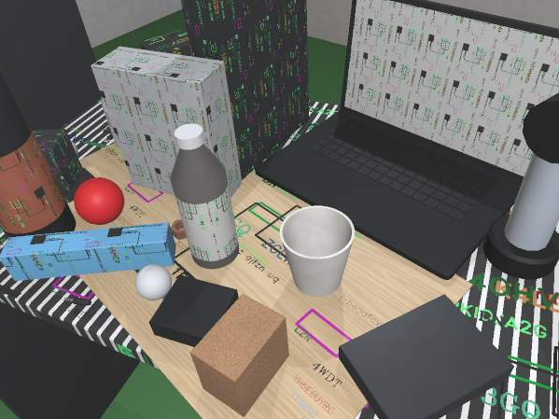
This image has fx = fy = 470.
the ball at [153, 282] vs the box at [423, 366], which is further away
ball

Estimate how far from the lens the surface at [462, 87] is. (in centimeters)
66.9

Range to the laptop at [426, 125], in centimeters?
73.5

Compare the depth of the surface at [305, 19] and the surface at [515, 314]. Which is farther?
surface at [305, 19]

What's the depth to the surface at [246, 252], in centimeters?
61.7

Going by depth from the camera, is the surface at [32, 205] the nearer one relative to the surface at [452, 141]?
yes

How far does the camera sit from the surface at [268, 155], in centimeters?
76.8

